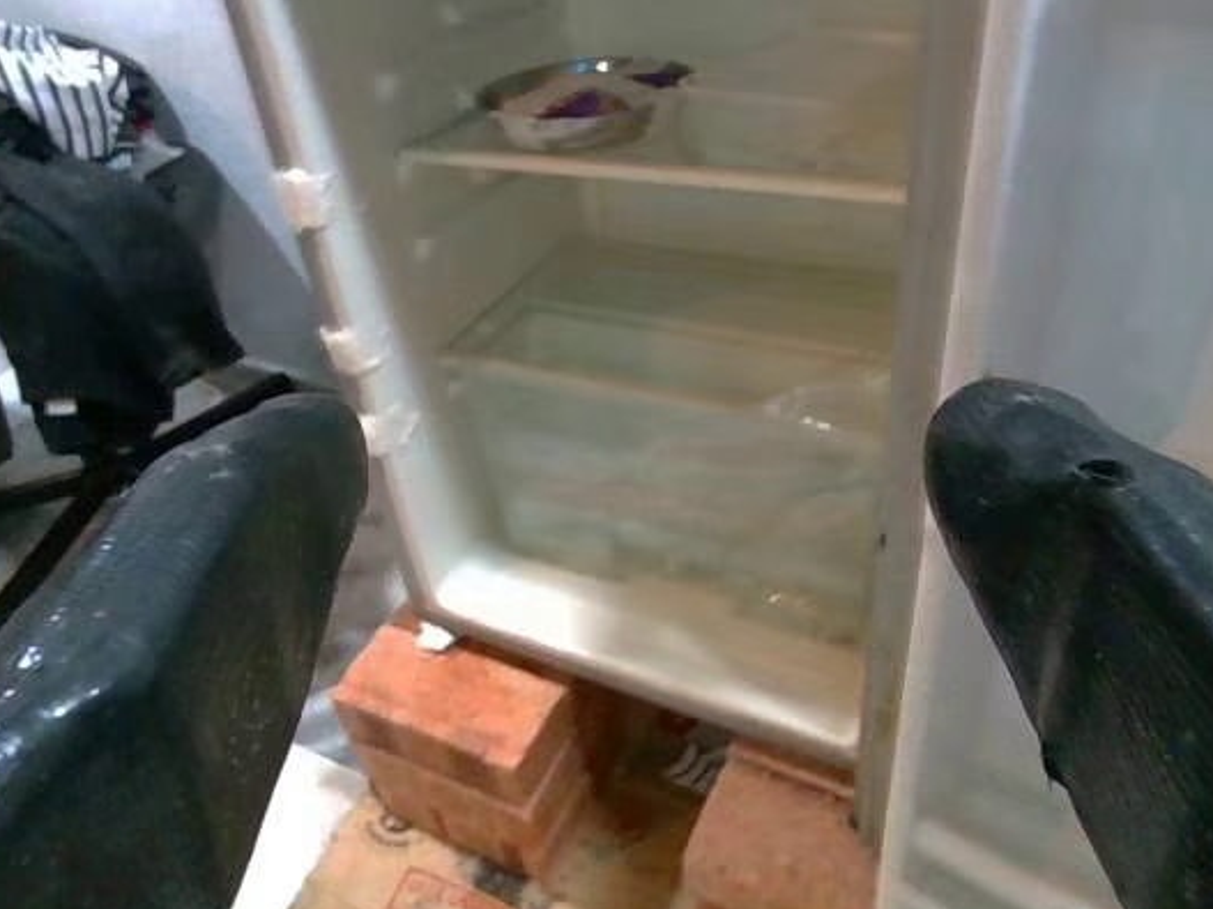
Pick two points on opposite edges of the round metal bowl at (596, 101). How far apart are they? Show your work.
Actual size ~ 12.6 cm
Edges: (487, 110), (661, 97)
Apparent size = sqrt((661 - 487)**2 + (110 - 97)**2) = 174 px
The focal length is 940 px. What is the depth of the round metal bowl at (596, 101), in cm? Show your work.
Depth = focal length * actual size / apparent size = 940 * 12.6 / 174 = 68.1 cm
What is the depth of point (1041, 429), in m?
0.086
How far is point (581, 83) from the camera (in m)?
0.684
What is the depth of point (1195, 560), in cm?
6.5
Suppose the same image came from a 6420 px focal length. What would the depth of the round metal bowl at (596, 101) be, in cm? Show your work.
Depth = focal length * actual size / apparent size = 6420 * 12.6 / 174 = 464.9 cm
